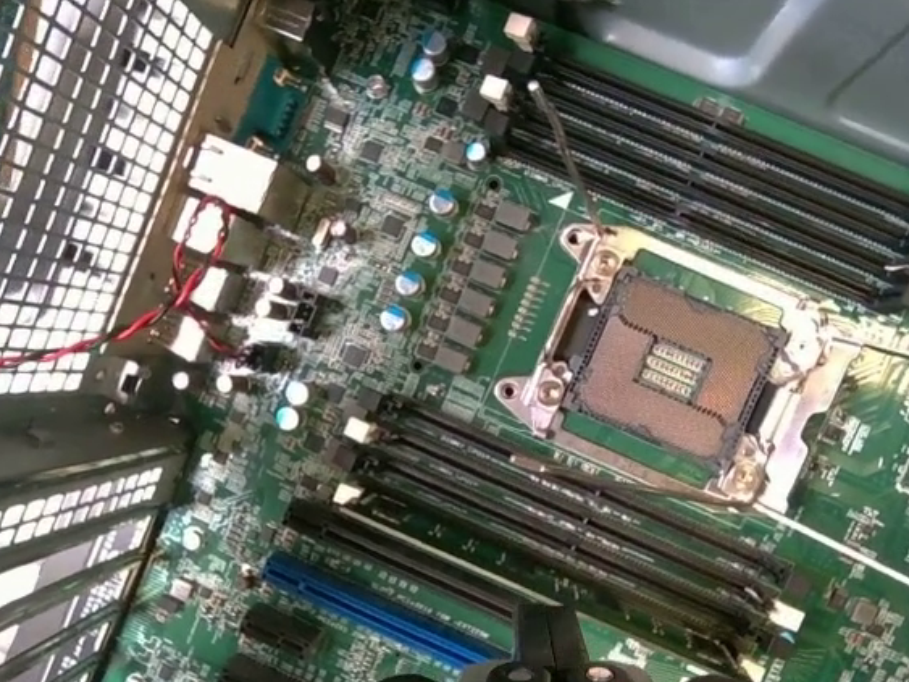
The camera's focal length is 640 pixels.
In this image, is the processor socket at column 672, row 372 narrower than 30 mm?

no

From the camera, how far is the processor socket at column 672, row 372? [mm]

about 213 mm

